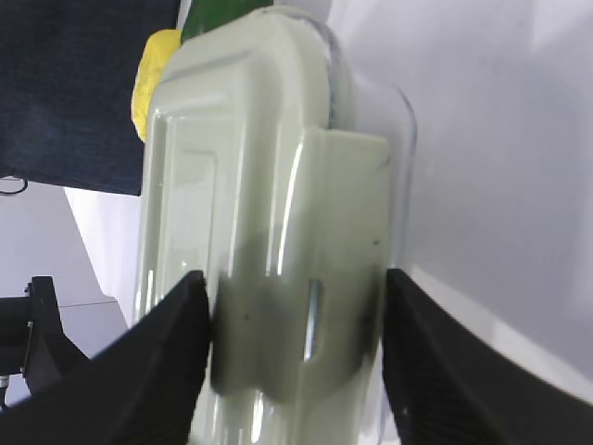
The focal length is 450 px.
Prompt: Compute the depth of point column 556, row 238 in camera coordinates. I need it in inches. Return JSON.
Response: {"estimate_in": 4}

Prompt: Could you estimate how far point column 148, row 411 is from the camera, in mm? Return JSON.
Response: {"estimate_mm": 71}

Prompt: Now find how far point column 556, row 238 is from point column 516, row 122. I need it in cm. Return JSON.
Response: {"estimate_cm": 3}

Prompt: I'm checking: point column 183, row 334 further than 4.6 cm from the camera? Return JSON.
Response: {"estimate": true}

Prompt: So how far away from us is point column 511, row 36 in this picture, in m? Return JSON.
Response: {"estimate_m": 0.12}

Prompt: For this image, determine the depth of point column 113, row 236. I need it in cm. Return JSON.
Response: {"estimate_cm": 44}

